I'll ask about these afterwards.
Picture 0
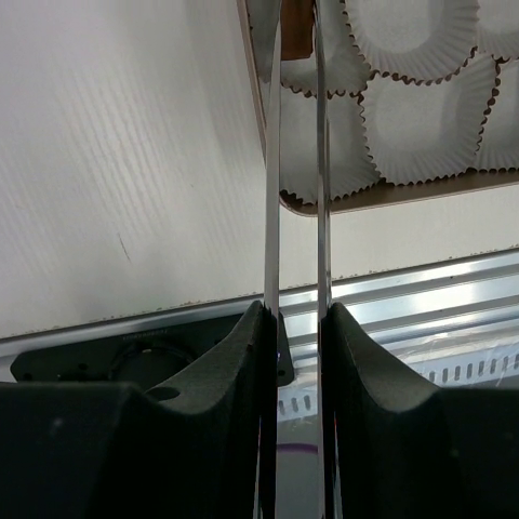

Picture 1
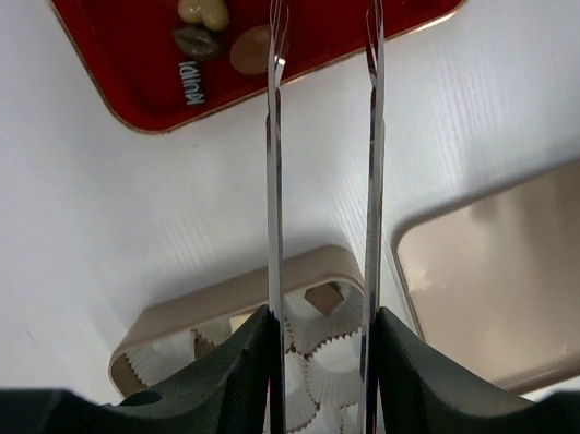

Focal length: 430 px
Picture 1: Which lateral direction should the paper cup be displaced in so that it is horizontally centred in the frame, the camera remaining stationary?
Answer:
right
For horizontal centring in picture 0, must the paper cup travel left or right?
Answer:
left
